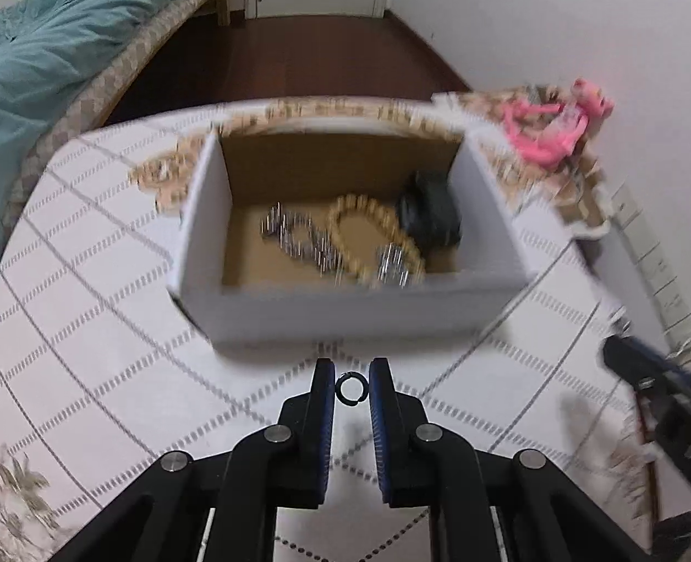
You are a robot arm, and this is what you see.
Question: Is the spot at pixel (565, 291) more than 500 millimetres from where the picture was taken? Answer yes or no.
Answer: No

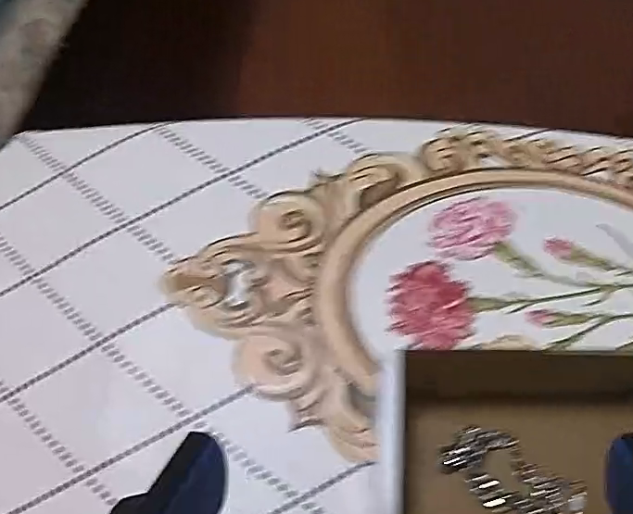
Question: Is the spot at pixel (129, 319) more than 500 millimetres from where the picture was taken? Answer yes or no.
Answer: No

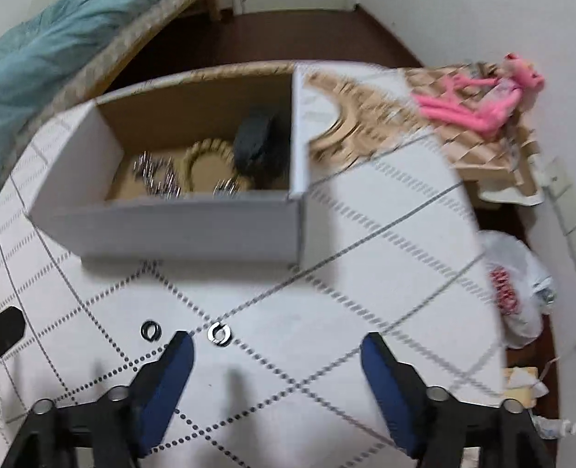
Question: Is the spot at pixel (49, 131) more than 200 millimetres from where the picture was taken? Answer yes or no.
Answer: Yes

